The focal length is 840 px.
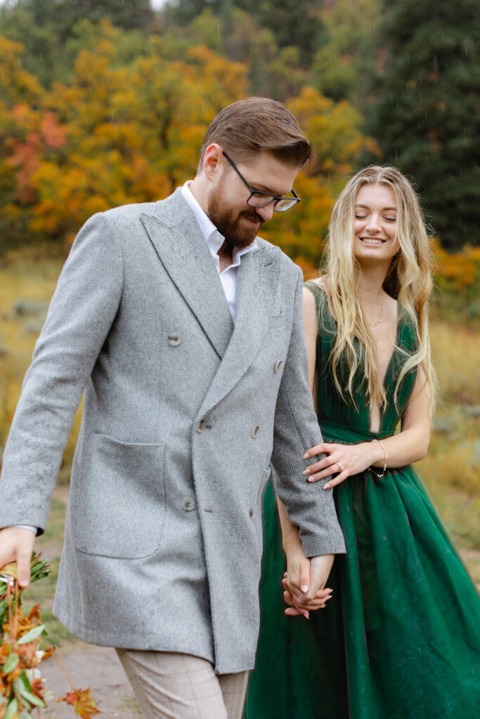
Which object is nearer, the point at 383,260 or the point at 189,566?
the point at 189,566

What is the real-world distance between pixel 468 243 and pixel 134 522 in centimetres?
2217

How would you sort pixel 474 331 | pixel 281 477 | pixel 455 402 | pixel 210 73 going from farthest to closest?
pixel 210 73 → pixel 474 331 → pixel 455 402 → pixel 281 477

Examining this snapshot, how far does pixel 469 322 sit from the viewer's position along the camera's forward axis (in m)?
19.8

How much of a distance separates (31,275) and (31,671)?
2441cm

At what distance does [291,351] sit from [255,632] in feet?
2.64

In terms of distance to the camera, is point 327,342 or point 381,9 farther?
point 381,9

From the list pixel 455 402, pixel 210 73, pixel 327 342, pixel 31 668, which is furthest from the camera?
pixel 210 73

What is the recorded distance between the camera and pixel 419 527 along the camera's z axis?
3.00m

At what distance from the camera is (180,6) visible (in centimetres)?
3791

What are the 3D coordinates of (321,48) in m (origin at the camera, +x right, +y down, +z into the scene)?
(3.09, -11.79, 31.69)

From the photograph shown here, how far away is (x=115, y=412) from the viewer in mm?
2043

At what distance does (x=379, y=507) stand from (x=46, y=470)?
4.83 ft

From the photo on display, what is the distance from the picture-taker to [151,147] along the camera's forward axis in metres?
22.0

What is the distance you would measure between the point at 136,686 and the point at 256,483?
1.97 feet

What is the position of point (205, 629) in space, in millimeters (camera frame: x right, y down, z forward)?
(-85, 667, 2062)

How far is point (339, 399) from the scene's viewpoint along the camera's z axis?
307 cm

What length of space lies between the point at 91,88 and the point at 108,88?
2.44ft

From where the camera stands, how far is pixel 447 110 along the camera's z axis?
23.6 m

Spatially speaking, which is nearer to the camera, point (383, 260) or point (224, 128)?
point (224, 128)

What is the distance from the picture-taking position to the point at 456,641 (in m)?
2.93

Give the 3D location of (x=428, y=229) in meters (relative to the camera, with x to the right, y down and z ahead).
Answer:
(0.95, -0.65, 4.20)

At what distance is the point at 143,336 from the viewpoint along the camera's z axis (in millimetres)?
2057
